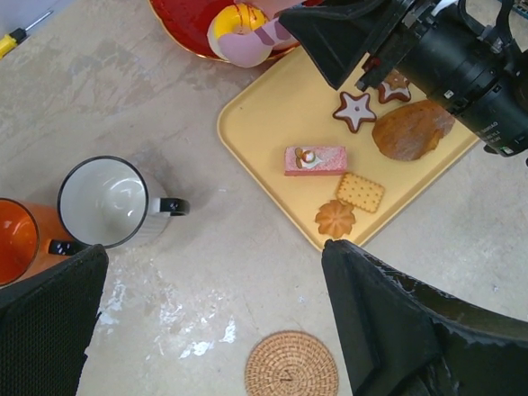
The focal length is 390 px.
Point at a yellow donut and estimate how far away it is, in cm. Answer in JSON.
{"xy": [239, 18], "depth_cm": 37.4}
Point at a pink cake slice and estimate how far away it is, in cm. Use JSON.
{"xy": [308, 159], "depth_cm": 40.7}
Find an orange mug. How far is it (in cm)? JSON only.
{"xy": [12, 238], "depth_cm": 44.8}
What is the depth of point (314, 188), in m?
0.444
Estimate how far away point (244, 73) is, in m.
0.475
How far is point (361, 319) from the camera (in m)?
0.107
